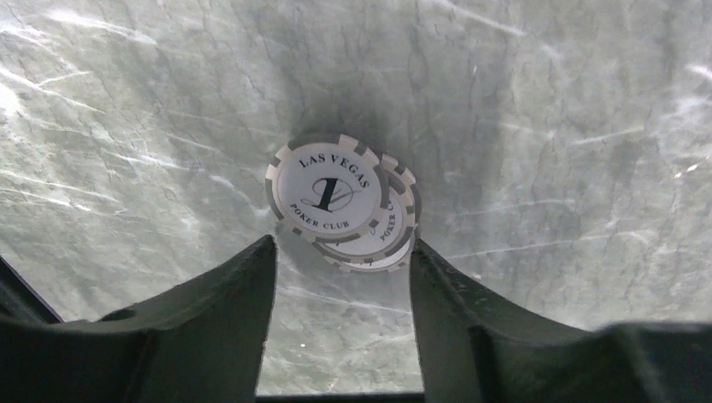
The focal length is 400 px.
[INFO] the spot at pixel (459, 87) depth (from camera) (cm): 11.4
[INFO] which nearer the spot at pixel (591, 172) vs the spot at pixel (104, 323): spot at pixel (104, 323)
[INFO] closer: the spot at pixel (269, 241) or the spot at pixel (215, 364): spot at pixel (215, 364)
[INFO] the spot at pixel (711, 331) distance from lens (cm): 3.4
